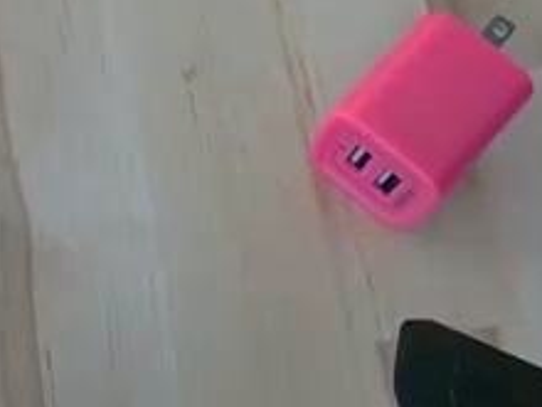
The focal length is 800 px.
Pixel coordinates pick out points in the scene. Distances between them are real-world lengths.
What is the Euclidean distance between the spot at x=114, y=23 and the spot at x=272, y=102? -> Roughly 51 millimetres
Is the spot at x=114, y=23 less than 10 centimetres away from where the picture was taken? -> No
